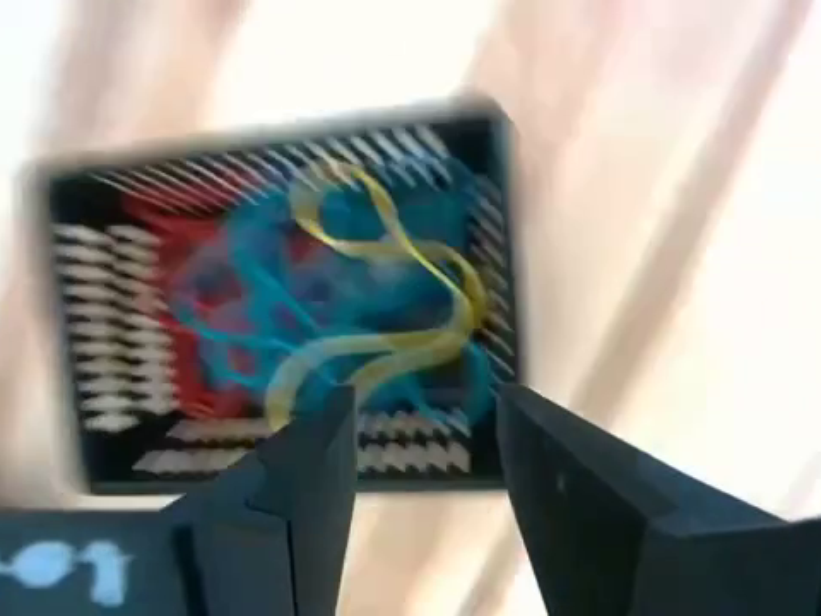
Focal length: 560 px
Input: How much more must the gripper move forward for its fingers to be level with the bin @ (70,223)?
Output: That'd be 9.1 cm.
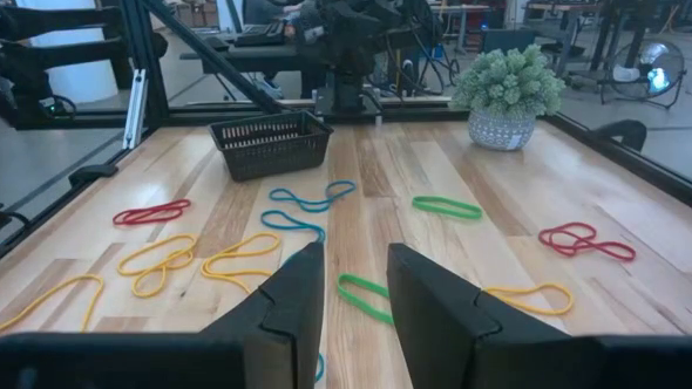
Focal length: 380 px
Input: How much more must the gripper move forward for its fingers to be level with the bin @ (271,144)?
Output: That'd be 38.6 cm.
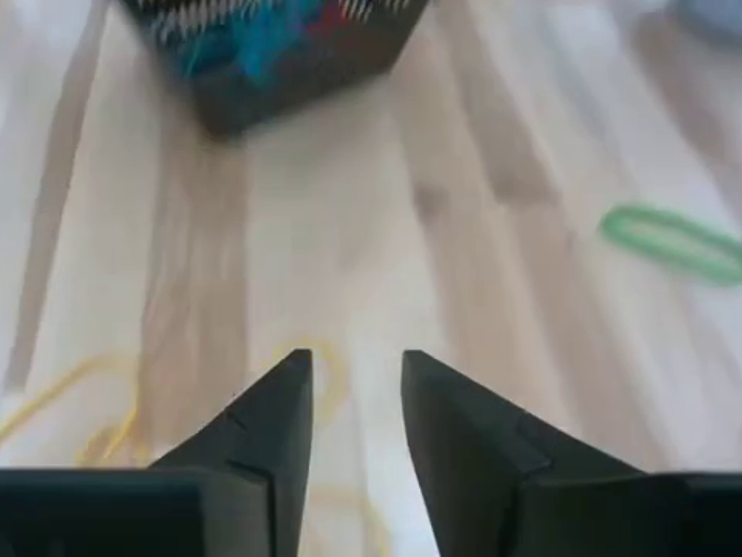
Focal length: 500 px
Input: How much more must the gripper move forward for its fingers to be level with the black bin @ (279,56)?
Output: That'd be 17.5 cm.
